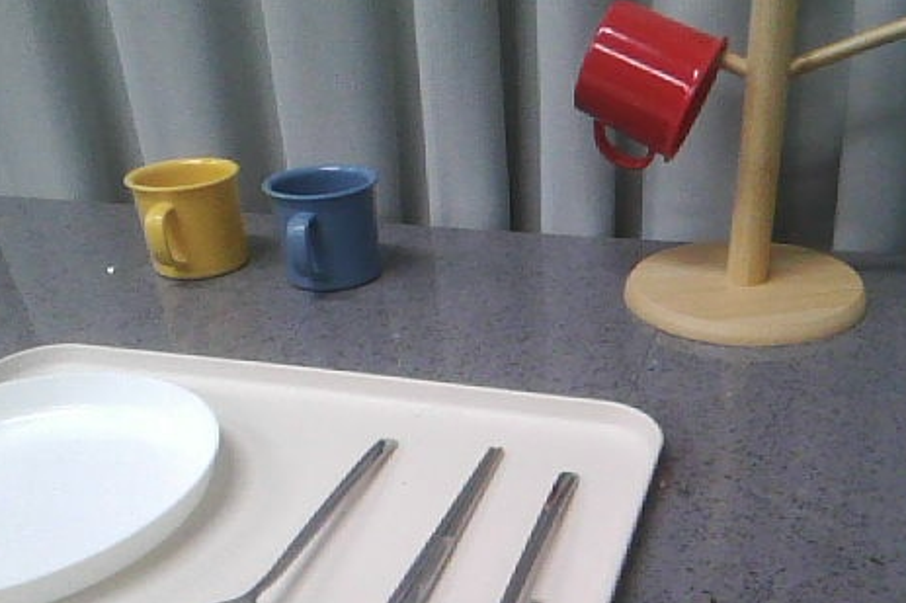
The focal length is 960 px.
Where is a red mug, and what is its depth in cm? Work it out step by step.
Position in the image: (649, 65)
Edges: (583, 67), (697, 111)
Size in pixels = √((697 − 583)² + (111 − 67)²) = 122 px
Actual size ≈ 7.0 cm
Distance from the camera = focal length × actual size ÷ size in pixels = 960 × 7.0 ÷ 122 = 55.1 cm
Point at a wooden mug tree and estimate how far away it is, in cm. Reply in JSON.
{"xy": [758, 289], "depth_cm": 59.5}
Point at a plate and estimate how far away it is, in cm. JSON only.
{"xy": [38, 482], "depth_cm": 44.9}
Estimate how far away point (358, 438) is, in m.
0.477
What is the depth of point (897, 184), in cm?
65.2
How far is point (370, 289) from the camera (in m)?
0.648
